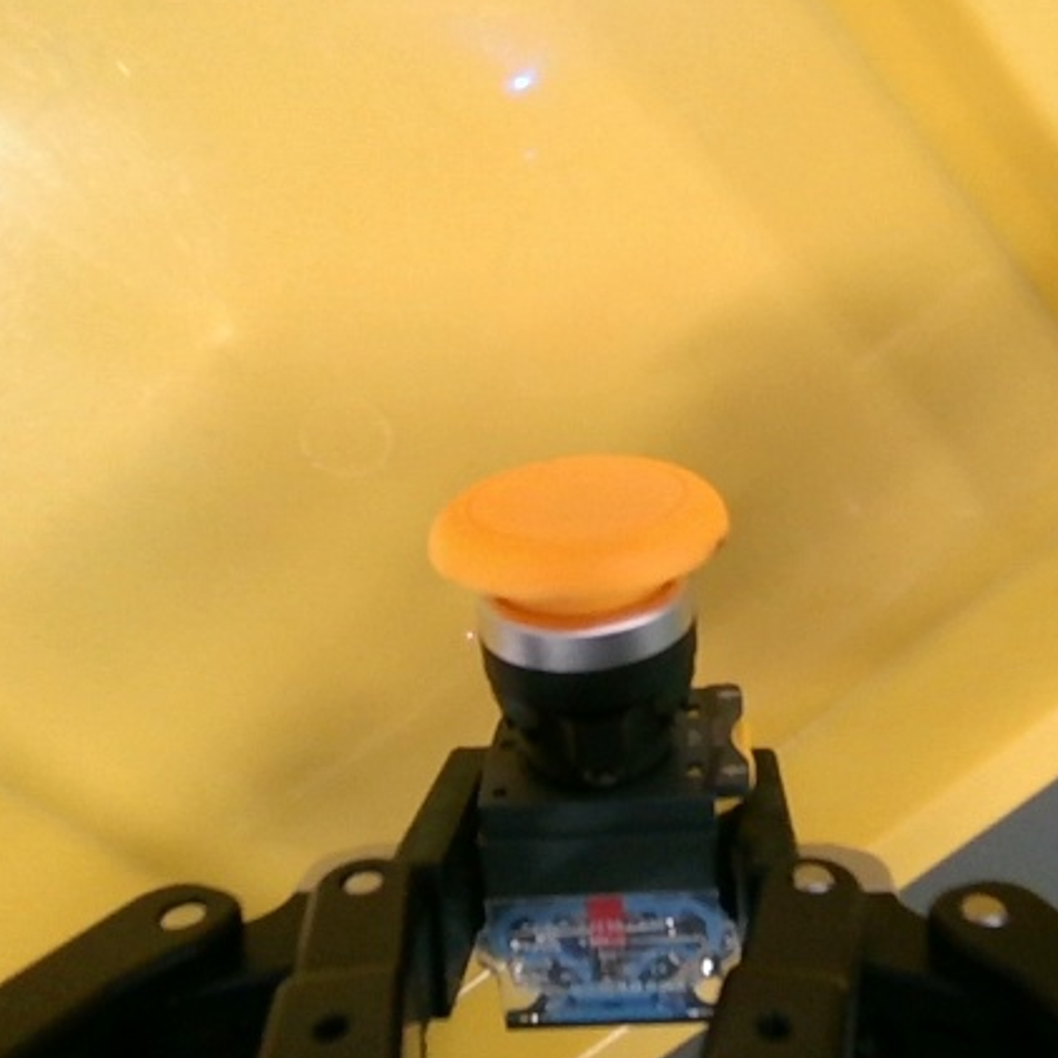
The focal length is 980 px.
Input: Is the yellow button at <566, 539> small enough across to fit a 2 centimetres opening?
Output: no
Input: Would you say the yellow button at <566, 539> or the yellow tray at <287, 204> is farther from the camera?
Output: I think the yellow tray.
